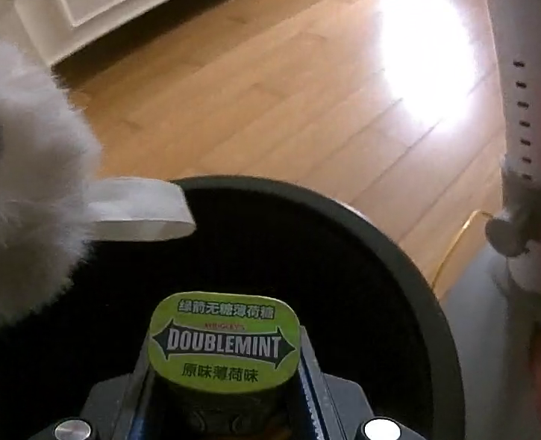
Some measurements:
- the camera and the point at (352, 158) more than 200 cm apart? (yes/no)
- No
- Give me the depth of the point at (152, 108).
- Around 129.1 cm
- What distance is the point at (399, 13) from the camera at?
- Around 143.2 cm
- What depth does the camera see the point at (439, 46) at?
- Around 123.0 cm
- Distance from camera: which is greater, the point at (492, 280) or the point at (365, 110)?
- The point at (365, 110)
